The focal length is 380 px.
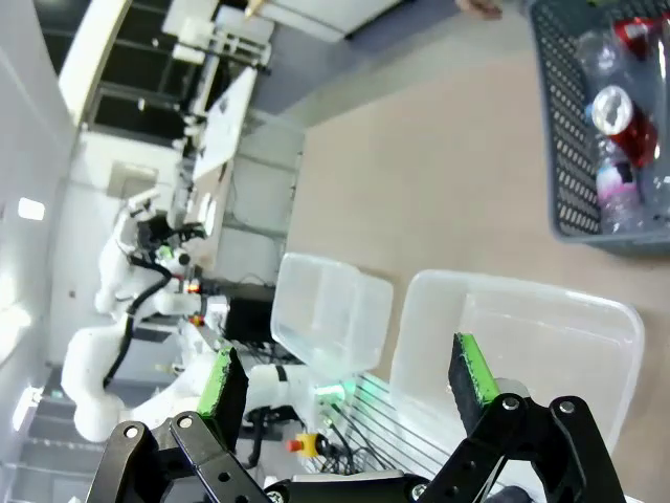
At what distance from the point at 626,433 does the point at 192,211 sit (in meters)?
2.894

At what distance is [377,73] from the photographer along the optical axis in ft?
8.083

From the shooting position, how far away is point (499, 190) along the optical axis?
0.530 metres

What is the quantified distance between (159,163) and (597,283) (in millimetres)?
5090

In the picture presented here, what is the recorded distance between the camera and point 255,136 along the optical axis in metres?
3.216

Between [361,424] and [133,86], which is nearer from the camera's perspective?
[361,424]

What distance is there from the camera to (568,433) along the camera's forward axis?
7.7cm

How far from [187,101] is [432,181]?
4805 millimetres

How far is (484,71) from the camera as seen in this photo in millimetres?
571

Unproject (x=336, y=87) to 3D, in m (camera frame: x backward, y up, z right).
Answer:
(-2.965, 1.435, 0.009)

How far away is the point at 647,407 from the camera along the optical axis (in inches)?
11.61

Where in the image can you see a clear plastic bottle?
(610, 199)

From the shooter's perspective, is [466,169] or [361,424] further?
[361,424]

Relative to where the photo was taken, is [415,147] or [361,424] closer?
[415,147]

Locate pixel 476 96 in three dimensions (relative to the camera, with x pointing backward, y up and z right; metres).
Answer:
(-0.585, 0.280, 0.244)

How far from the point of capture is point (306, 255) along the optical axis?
102.4 cm

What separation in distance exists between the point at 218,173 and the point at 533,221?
2049 millimetres

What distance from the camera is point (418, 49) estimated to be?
2114 millimetres
